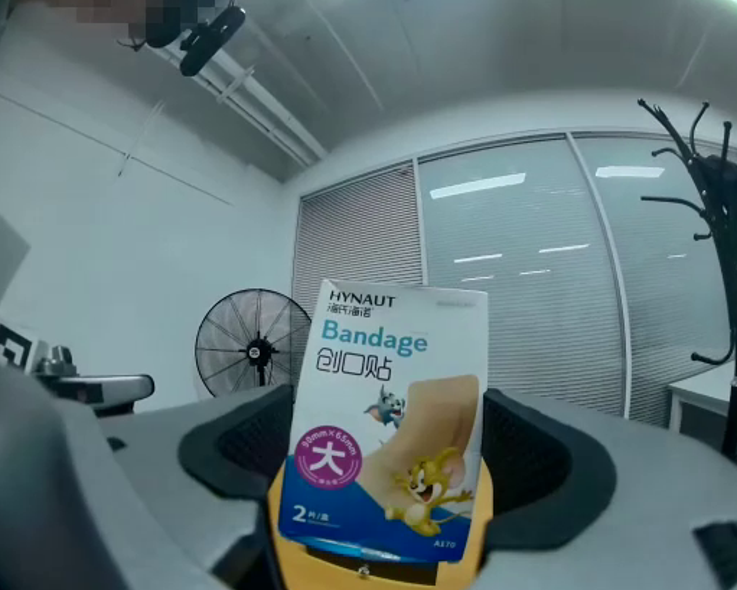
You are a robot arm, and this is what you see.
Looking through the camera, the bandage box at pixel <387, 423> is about 0.08 meters away.
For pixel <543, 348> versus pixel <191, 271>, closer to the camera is pixel <543, 348>.
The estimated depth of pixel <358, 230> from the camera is 1.53 meters.
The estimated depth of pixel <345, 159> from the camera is 1.69 meters.
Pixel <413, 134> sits 1.41 meters from the camera.
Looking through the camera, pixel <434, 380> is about 0.09 meters away.
